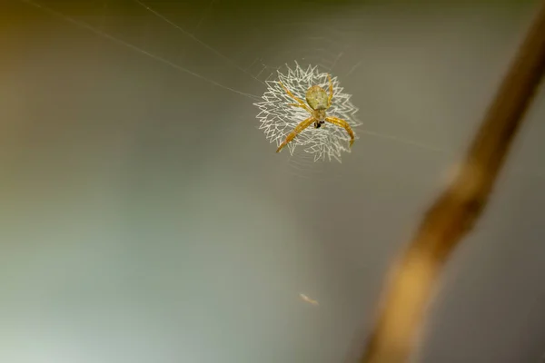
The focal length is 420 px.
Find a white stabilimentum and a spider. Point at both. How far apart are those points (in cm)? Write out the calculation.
White stabilimentum: pixel (292, 115), depth ≈ 5.1 cm
Spider: pixel (315, 112), depth ≈ 5.1 cm
Gap across the image ≈ 0.3 cm
Depth gap = 5.1 − 5.1 = 0.0 cm
Total distance = √(gap across the image² + depth gap²) = √(0.3² + 0.0²) = 0.3 cm
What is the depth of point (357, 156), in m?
0.052
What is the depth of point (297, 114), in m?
0.051
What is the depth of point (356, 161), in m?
0.052
